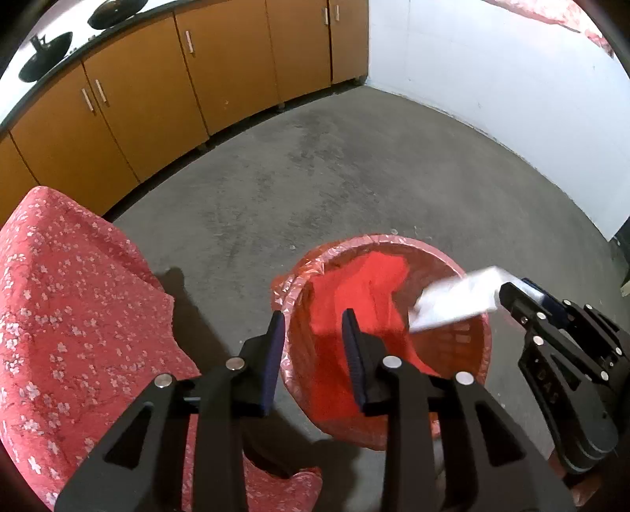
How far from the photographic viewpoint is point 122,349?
0.657 ft

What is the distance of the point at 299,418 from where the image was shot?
0.441 m

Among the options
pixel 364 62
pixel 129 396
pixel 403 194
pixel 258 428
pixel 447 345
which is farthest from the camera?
pixel 364 62

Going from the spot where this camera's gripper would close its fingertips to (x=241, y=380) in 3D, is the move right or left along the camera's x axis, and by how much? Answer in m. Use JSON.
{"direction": "left", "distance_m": 0.026}

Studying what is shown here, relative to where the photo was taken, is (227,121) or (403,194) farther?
(227,121)

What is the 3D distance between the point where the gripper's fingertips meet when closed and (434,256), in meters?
0.254

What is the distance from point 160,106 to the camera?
672 mm

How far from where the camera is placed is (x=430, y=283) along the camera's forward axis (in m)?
0.346

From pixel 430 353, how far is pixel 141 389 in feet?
1.358

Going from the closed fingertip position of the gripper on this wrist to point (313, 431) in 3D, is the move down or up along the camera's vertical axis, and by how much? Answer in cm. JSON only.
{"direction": "down", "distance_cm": 34.3}

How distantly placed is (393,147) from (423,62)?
744 mm

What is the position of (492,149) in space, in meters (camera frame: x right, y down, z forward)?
(0.945, -0.570, 0.935)

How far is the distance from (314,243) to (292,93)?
0.935m

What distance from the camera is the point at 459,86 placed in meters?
0.919

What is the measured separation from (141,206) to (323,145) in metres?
0.821

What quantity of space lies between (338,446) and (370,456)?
77mm

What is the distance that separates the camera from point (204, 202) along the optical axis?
0.800 meters

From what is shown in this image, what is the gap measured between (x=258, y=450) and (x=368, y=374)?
1.709 feet

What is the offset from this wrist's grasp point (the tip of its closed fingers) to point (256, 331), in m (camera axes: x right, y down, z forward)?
(-0.141, 0.146, 0.419)

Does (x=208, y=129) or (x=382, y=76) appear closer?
(x=208, y=129)

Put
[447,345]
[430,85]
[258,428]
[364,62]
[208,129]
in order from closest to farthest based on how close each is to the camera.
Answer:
[447,345] → [258,428] → [208,129] → [430,85] → [364,62]

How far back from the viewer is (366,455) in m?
0.387

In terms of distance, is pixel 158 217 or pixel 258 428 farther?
pixel 158 217

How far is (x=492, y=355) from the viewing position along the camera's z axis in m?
0.456

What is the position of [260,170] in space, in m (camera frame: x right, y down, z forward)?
(-0.206, -0.326, 0.867)

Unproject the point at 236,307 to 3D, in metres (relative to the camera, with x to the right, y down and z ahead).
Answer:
(-0.199, 0.131, 0.585)

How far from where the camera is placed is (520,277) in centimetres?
55.5
